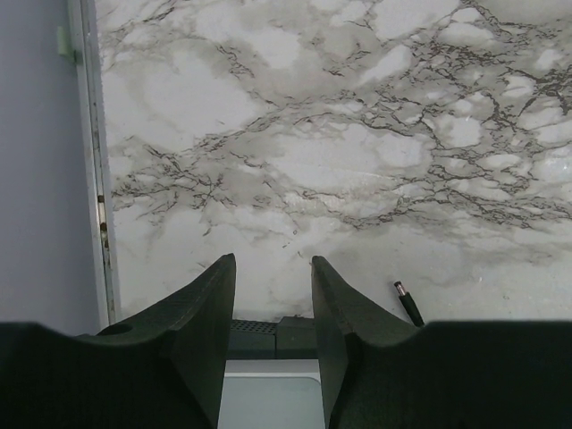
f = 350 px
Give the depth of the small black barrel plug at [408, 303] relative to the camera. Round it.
0.25 m.
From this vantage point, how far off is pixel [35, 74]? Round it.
0.32 m.
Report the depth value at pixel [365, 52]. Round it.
0.26 m.
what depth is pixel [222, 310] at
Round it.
0.11 m.
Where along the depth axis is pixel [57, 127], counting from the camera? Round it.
0.33 m.
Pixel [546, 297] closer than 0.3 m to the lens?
Yes.
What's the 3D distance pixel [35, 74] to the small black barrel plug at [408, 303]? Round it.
0.38 m.
